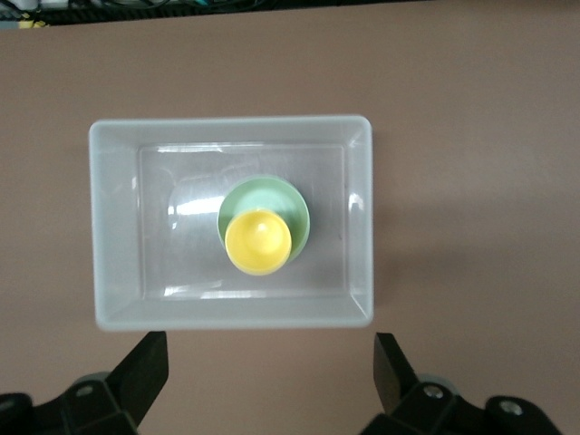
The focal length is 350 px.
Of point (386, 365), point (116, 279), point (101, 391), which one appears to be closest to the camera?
point (101, 391)

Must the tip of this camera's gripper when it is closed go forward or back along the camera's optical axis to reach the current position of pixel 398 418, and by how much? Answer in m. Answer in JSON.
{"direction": "back", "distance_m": 0.076}

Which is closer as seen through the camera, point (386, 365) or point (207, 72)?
point (386, 365)

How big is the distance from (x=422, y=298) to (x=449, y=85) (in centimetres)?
30.4

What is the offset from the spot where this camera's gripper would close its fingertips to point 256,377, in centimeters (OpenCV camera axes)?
(-4.1, 16.2, 33.8)

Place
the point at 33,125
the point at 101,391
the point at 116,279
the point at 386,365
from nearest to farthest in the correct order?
the point at 101,391
the point at 386,365
the point at 116,279
the point at 33,125

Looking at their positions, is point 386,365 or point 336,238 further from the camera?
point 336,238

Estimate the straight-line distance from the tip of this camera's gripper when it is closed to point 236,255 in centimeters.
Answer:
24.6

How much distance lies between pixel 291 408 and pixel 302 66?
0.486 metres

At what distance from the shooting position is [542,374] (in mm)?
505

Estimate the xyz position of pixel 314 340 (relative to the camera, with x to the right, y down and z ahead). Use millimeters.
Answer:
(30, 170, 502)

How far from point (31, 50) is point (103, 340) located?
41.8 cm

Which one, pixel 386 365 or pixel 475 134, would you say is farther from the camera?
pixel 475 134

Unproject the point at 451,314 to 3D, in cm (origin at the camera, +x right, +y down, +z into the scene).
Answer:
(22.8, 13.3, 50.1)

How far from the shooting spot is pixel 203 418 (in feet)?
1.651

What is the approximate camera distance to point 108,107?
1.601 feet

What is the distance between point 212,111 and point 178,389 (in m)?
0.398

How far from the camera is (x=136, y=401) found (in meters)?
0.122

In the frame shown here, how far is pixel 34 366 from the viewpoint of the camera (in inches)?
19.57

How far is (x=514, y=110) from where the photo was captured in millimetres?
493

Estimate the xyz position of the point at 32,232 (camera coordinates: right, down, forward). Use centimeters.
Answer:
(-36.8, 1.6, 49.1)

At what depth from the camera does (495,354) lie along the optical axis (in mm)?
503

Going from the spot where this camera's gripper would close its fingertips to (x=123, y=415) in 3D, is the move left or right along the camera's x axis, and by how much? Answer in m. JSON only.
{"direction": "left", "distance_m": 0.032}

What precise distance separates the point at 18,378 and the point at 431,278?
0.606m

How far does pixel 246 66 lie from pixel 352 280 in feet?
1.088

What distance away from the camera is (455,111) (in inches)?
19.37

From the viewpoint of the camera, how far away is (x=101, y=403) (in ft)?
0.323
